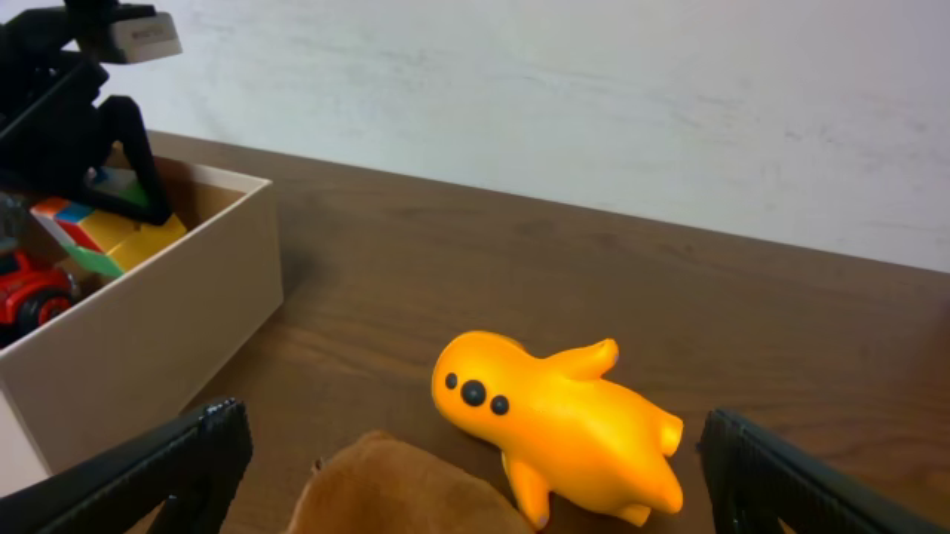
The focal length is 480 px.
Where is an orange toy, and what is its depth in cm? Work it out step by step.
Pixel: (585, 438)
Opposite edges: (466, 430), (680, 430)
Size in the image = 680 − 466 = 214 px
Actual size ≈ 11.3 cm
Depth = focal length × actual size ÷ size in the image = 480 × 11.3 ÷ 214 = 25.3 cm
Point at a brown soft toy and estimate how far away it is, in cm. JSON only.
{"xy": [383, 490], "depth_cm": 19.4}
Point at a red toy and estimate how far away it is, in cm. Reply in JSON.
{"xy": [37, 287], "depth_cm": 30.3}
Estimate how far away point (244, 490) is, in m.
0.253
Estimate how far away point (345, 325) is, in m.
0.369
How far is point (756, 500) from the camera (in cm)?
7.9
